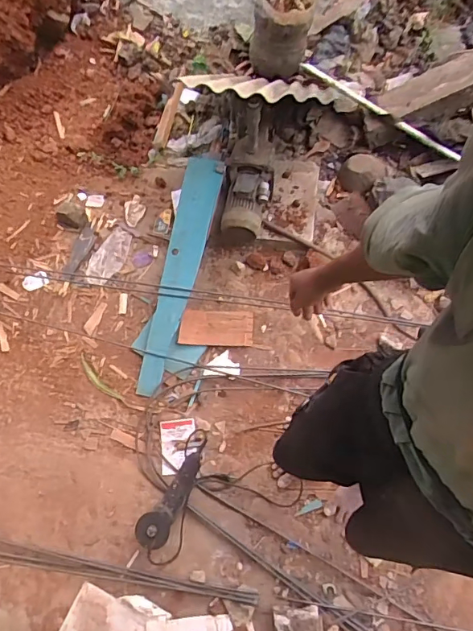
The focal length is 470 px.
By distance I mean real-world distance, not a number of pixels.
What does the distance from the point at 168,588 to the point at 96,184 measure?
1519 millimetres

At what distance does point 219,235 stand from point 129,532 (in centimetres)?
99.9

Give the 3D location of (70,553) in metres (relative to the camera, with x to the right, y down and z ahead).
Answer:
(-0.495, 0.708, 1.403)

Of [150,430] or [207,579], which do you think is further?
[150,430]

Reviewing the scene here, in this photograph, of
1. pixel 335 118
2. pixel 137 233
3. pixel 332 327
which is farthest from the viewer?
pixel 335 118

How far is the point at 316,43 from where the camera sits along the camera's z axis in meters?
2.376

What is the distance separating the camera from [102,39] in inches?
89.59

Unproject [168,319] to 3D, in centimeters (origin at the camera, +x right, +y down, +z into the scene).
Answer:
(-23.7, 1.5, 164.1)

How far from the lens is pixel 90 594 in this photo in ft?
4.415

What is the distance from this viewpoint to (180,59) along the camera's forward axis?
227.7cm

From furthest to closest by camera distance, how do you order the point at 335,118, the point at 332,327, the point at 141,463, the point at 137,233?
the point at 335,118
the point at 137,233
the point at 332,327
the point at 141,463

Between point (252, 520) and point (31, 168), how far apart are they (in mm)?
1649

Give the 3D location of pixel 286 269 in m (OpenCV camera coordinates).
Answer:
(0.187, -0.172, 1.750)

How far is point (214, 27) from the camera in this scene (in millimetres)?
2380

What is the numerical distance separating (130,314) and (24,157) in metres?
0.895

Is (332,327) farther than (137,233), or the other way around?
(137,233)

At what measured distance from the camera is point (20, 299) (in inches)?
69.14

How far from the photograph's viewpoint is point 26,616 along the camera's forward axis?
131.9 cm

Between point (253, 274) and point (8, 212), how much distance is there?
1.024 m

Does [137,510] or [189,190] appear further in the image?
[189,190]

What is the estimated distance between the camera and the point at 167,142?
209.7 centimetres

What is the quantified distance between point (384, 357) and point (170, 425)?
39.80 inches

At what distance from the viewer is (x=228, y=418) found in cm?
155.9
